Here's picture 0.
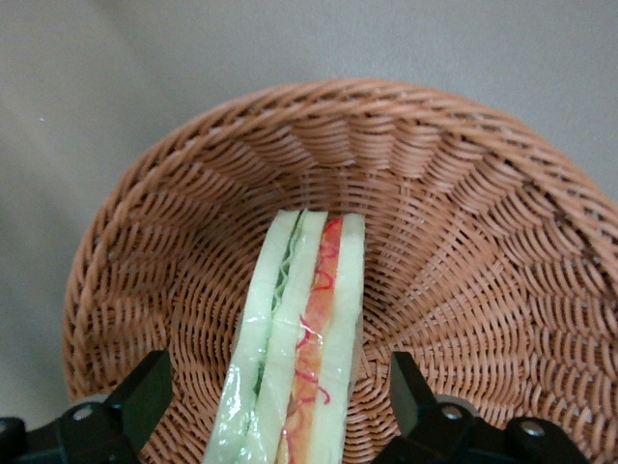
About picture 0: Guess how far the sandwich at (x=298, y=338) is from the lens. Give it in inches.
6.1 in
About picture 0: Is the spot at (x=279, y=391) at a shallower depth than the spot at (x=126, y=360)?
Yes
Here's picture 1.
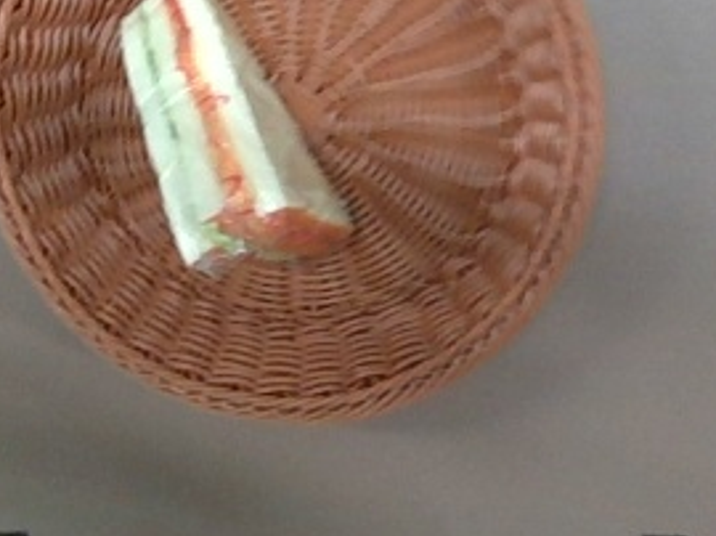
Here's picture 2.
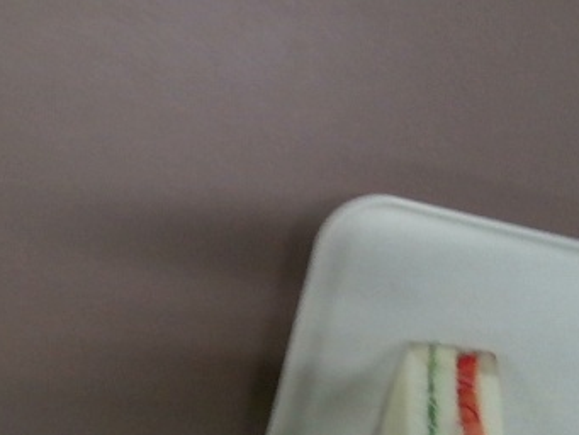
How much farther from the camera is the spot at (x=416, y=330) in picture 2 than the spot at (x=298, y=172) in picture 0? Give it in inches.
6.2 in
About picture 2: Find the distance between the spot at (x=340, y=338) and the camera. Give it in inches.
14.1 in
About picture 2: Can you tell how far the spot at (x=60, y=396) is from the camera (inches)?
14.1 in
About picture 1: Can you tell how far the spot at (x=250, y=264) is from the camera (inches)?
21.2 in
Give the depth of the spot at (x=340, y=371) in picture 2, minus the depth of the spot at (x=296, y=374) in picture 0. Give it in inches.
8.4 in
